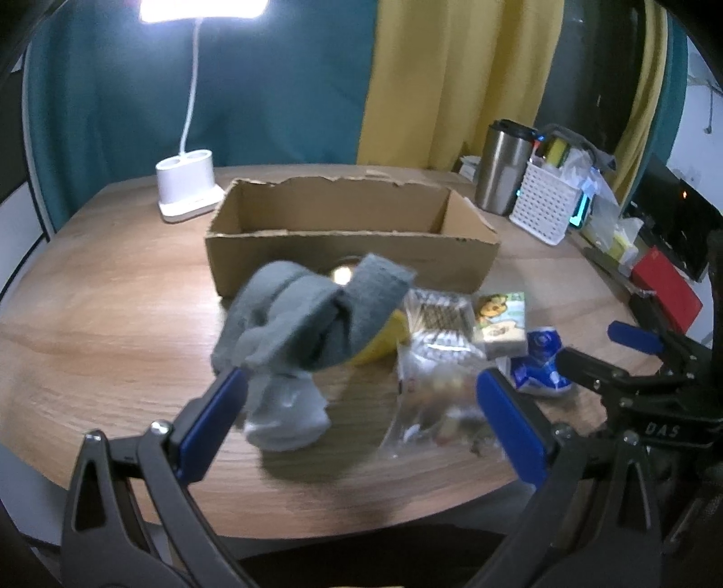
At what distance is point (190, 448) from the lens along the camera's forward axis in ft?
0.20

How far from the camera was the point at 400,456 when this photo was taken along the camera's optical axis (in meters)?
0.15

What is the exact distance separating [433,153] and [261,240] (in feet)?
1.72

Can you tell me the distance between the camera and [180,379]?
0.543 ft

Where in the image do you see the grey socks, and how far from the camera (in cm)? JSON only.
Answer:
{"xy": [312, 321], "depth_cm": 13.4}

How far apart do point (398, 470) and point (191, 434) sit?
129 millimetres

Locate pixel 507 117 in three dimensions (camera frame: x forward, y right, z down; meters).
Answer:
(0.495, 0.352, -0.420)

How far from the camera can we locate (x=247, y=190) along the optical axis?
0.27 meters

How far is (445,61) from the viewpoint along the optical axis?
0.37 meters

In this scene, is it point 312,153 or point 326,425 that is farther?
point 312,153

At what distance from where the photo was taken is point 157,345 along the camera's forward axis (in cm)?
18.1

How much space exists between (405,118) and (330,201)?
331 millimetres

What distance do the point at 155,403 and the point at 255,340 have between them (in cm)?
10.1

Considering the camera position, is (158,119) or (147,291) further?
(158,119)

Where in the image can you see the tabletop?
(113, 317)

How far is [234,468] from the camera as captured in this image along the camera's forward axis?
13.1cm

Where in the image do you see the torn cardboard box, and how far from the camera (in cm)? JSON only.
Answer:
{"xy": [353, 235], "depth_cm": 20.4}

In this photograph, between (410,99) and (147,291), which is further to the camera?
(410,99)

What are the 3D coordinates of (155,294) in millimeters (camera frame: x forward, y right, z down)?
(218, -201, 1)

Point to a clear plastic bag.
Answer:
[434,398]

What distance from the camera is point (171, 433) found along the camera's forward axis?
0.206ft
